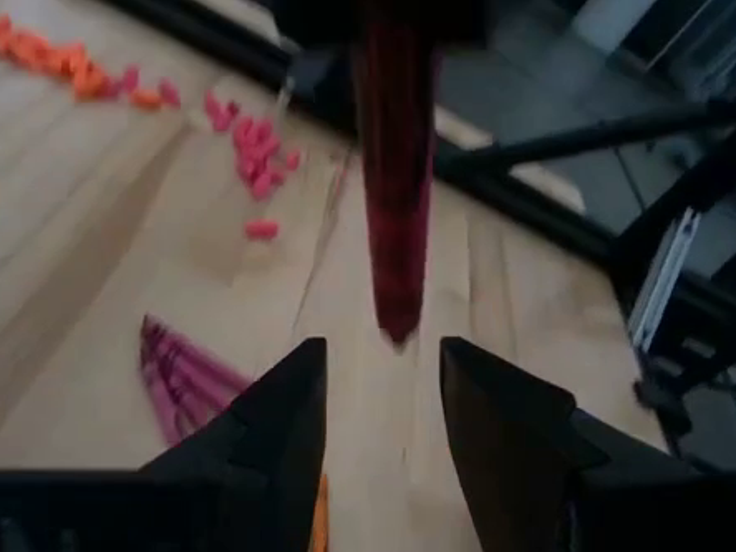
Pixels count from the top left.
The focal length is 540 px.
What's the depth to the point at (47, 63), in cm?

39

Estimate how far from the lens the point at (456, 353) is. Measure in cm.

10

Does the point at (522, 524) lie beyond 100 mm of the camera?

no

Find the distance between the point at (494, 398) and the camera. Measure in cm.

8

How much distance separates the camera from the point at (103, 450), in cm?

24

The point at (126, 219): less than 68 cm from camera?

yes

